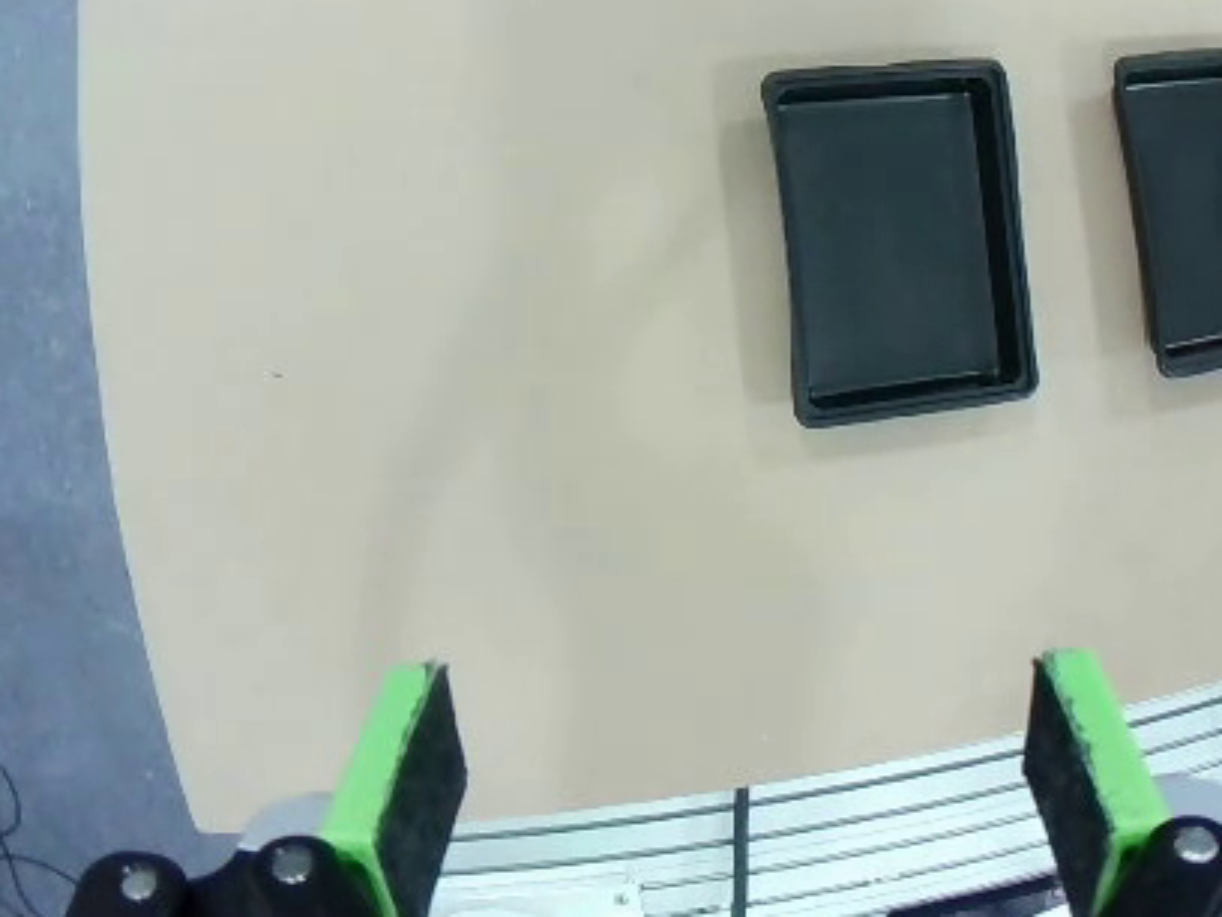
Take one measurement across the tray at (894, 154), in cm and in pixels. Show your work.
Actual size ≈ 18.9 cm
Edge pixels: (883, 66), (917, 412)
Size in pixels = √((917 - 883)² + (412 - 66)²) = 348 px
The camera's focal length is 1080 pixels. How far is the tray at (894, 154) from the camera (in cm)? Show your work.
Distance = focal length × actual size / size in pixels = 1080 × 18.9 / 348 = 58.7 cm
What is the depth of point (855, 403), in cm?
58.8
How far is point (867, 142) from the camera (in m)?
0.596
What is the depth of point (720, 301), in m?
0.590
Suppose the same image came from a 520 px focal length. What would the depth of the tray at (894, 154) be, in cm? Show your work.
Distance = focal length × actual size / size in pixels = 520 × 18.9 / 348 = 28.2 cm
